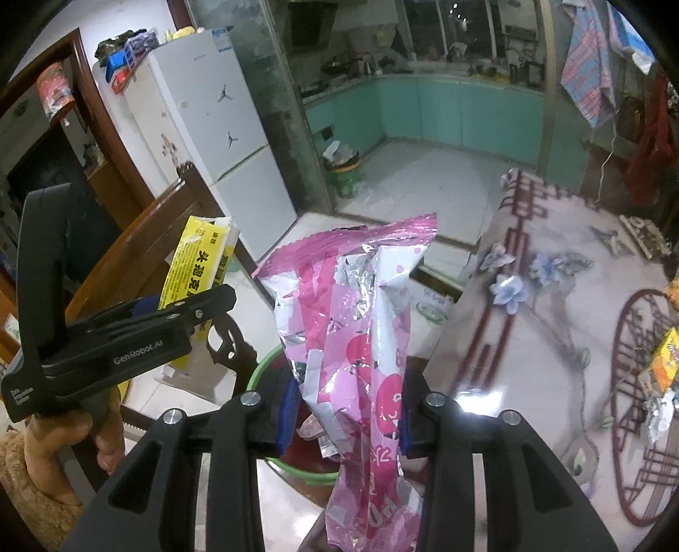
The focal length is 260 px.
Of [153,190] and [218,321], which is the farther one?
[153,190]

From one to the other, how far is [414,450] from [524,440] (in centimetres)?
3.4

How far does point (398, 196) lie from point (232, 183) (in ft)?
3.676

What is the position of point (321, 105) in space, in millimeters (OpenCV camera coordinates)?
(-138, -1301, 1552)

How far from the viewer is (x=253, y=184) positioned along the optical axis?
4.581ft

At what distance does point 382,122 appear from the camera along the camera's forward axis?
2340 mm

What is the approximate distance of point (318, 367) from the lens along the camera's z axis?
0.287 ft

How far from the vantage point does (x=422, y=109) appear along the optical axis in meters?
1.999

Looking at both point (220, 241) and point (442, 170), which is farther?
point (442, 170)

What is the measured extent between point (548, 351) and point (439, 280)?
2.679 feet

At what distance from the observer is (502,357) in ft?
0.838

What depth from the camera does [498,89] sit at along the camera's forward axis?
1.400 meters

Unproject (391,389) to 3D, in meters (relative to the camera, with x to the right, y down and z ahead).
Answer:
(0.016, 0.032, 0.076)

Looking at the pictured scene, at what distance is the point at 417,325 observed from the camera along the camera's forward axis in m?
1.118

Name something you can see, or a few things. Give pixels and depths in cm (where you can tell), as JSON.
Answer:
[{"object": "pink wrapper", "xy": [361, 339], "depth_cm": 8.6}, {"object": "snack packets", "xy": [662, 364]}]

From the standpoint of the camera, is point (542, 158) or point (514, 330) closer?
point (514, 330)

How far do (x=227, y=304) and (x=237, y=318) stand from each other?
1327 mm

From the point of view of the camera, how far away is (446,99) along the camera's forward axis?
1780 millimetres
